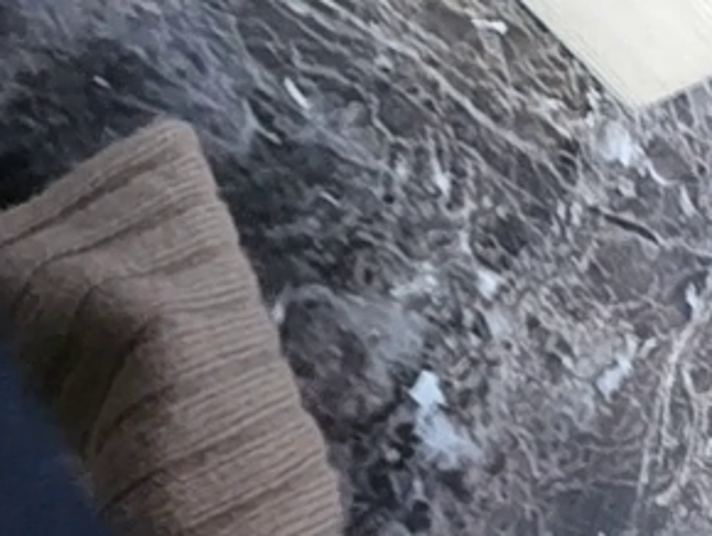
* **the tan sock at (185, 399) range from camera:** 8.2 centimeters
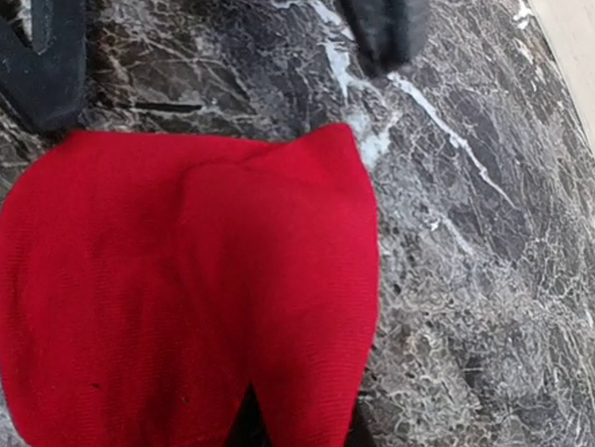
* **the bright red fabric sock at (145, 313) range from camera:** 9.0 centimeters
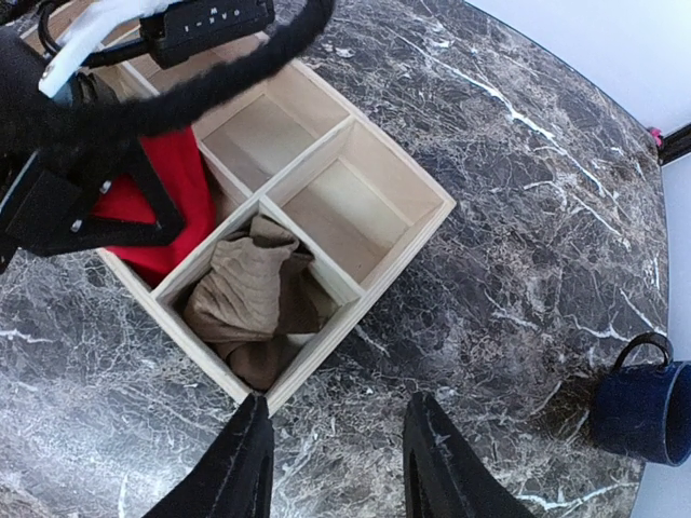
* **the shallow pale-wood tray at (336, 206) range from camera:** 24.1 centimeters
